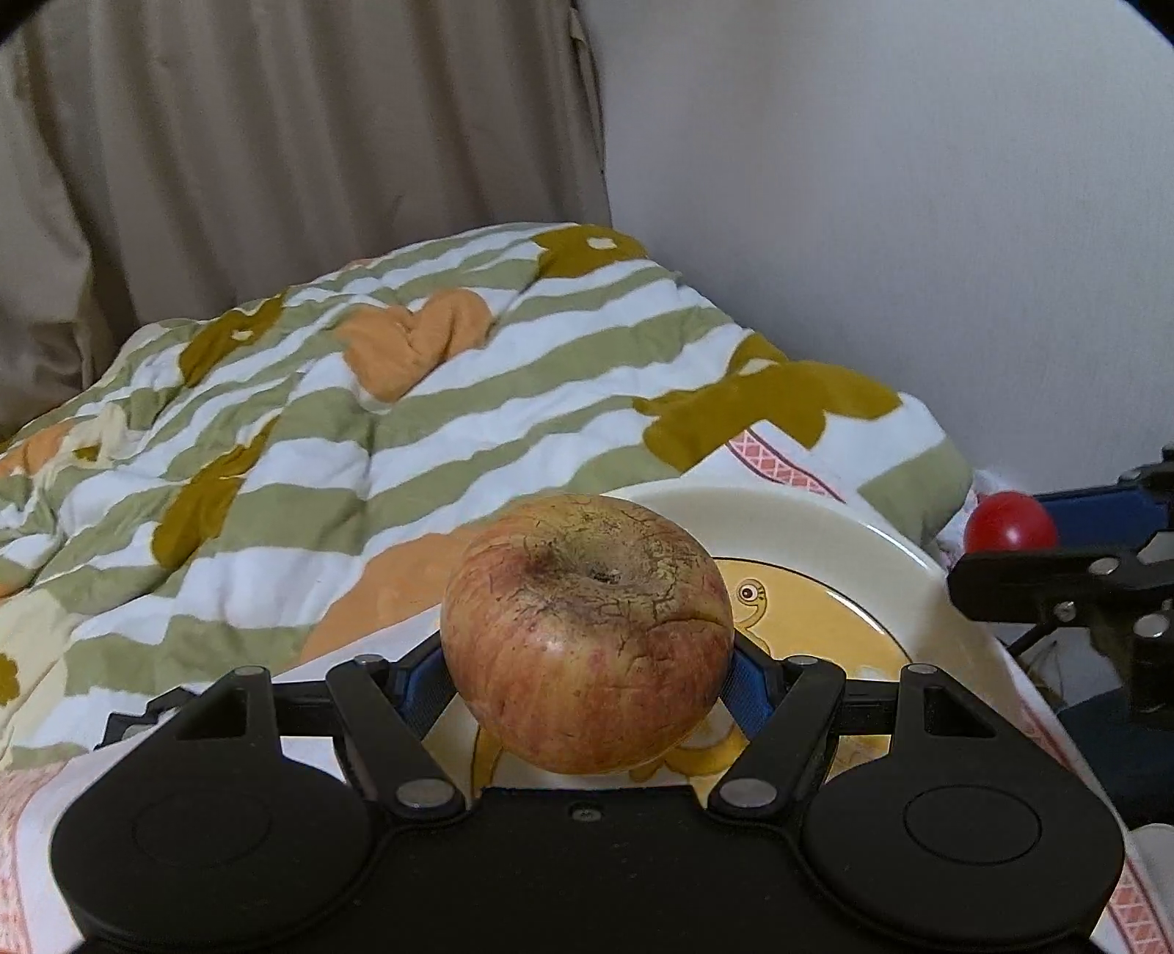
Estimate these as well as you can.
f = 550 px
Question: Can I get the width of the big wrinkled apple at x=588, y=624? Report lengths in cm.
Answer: 6.2 centimeters

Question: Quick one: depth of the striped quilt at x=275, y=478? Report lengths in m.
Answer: 0.476 meters

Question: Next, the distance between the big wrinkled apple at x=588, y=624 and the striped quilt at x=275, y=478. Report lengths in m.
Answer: 0.486 meters

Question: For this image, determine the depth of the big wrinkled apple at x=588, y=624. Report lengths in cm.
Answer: 10.2 centimeters

